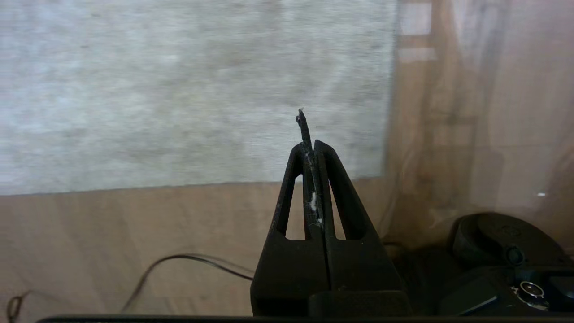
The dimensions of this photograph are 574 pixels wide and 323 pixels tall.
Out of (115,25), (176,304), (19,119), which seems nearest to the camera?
(115,25)

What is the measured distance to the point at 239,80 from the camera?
432 mm

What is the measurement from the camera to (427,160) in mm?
486

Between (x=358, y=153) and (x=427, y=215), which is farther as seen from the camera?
(x=427, y=215)

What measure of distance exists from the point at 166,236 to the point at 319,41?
0.452m

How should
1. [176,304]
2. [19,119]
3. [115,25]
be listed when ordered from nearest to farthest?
[115,25]
[19,119]
[176,304]

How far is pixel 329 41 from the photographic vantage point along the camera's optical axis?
404mm

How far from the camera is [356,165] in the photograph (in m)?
0.473

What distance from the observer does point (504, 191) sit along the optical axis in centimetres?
50.7

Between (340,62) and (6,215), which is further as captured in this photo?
(6,215)

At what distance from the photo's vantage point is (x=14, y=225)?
579 mm

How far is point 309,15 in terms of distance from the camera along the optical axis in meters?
0.392

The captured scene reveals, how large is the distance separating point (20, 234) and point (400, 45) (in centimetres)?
79.4

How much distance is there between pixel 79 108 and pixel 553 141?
771 millimetres

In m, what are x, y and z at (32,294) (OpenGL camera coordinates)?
(-0.579, -0.296, -0.656)

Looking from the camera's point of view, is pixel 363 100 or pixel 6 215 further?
pixel 6 215

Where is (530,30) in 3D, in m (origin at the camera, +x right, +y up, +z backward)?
(0.342, 0.189, -0.400)

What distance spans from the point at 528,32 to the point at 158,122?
561 millimetres

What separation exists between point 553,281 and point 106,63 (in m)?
0.659

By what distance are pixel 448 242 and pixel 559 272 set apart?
0.681 ft

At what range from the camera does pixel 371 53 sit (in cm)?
40.7

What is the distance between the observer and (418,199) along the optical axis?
0.518 m

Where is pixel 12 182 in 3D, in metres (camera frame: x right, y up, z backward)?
(-0.508, -0.033, -0.533)
